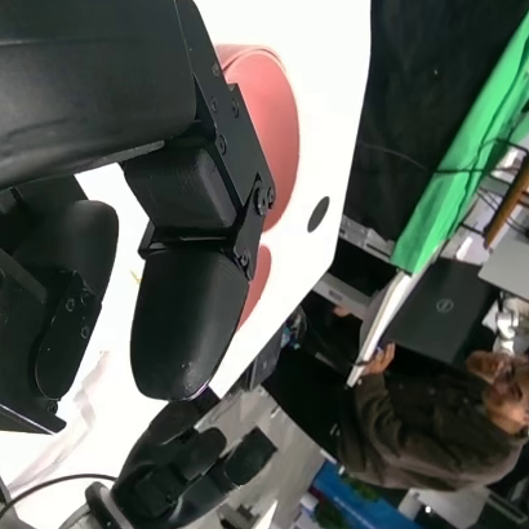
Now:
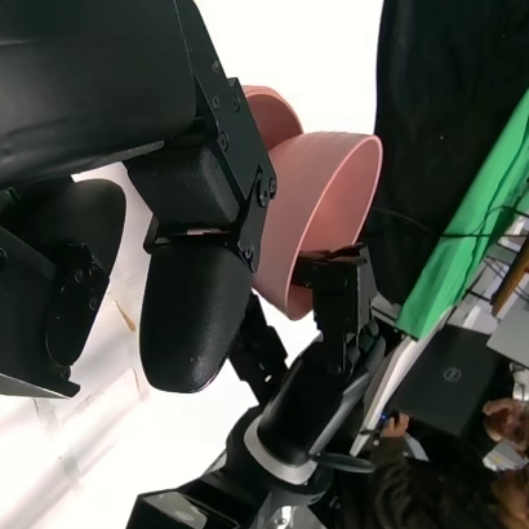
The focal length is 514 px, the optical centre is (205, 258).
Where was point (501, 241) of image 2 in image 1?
[494, 173]
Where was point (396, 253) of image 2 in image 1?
[390, 190]
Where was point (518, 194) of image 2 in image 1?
[511, 125]
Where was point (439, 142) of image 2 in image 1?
[433, 76]
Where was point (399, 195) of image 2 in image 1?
[393, 132]
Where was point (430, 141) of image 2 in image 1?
[424, 75]
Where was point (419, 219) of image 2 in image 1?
[413, 156]
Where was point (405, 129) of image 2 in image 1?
[399, 64]
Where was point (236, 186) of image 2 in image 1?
moved
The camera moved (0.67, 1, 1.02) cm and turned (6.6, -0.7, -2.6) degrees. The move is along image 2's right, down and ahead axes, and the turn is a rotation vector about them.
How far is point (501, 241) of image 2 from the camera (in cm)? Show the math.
Match in image 1: (494, 173)
Lens distortion: small
Corrected for the turn = (494, 173) rotated by (-6.6, 0.7, 2.6) degrees = (501, 246)
Parallax in y = 246 - 241 = 5 px, too small to triangulate
Depth by eye ≈ 127.9 cm
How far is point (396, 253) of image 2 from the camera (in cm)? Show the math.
Match in image 1: (390, 190)
Lens distortion: small
Corrected for the turn = (390, 190) rotated by (-6.6, 0.7, 2.6) degrees = (397, 258)
Parallax in y = 258 - 253 = 5 px, too small to triangulate
Depth by eye ≈ 108.0 cm
